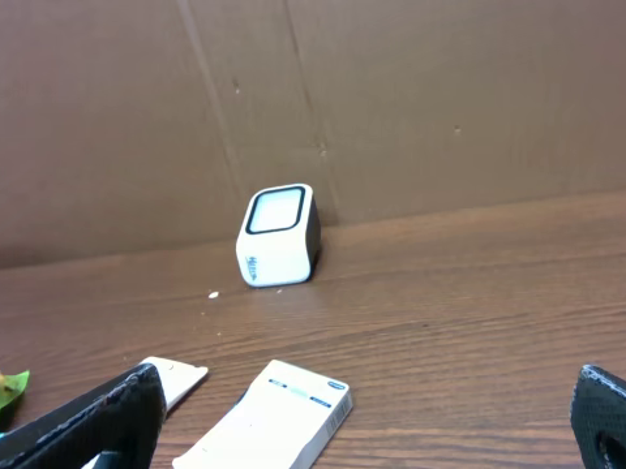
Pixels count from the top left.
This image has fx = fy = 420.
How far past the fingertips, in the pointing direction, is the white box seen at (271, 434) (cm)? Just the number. 13.3
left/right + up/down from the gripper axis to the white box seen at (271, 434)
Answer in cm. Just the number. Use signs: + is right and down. (-6.5, 17.5)
